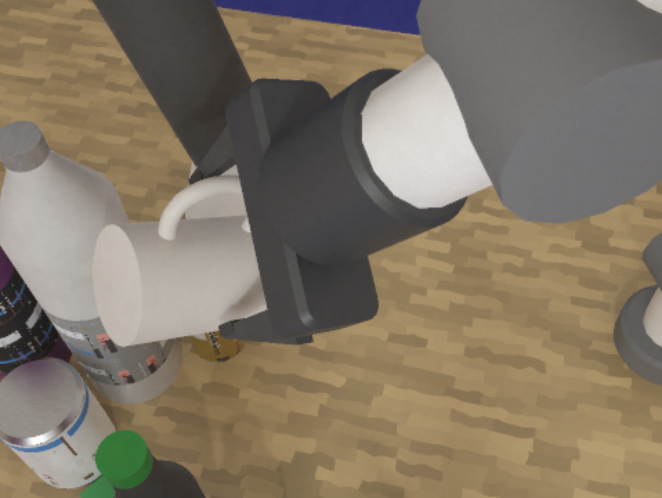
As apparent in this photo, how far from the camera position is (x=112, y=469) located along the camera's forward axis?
0.468m

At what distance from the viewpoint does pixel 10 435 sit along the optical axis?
612 millimetres

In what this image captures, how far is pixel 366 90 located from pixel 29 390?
1.458ft

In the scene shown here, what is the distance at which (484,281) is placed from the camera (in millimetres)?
800

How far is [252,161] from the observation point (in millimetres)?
368

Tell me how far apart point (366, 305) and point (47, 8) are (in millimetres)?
875

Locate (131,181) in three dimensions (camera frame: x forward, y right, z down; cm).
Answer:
(89.3, -22.0, -7.4)

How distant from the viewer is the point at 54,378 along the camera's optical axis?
638 mm

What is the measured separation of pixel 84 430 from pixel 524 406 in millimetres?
379

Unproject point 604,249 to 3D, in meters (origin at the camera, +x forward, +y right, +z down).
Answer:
(0.815, 0.278, 0.001)

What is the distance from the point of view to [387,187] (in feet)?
0.985

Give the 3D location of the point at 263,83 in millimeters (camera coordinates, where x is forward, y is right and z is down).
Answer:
(366, -31, -75)

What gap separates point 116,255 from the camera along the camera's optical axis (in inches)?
17.34

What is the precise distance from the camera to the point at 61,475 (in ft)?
2.189

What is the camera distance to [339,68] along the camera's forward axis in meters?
0.981
